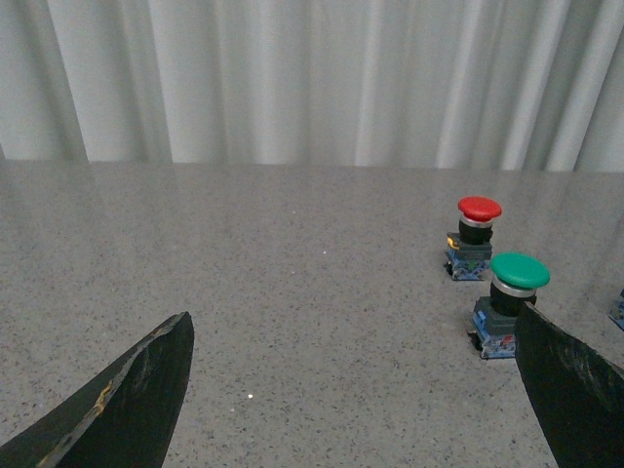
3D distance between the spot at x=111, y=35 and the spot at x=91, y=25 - 2.8 cm
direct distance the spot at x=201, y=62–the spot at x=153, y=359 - 62.7 cm
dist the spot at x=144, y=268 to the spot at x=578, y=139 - 68.9 cm
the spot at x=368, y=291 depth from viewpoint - 36.2 cm
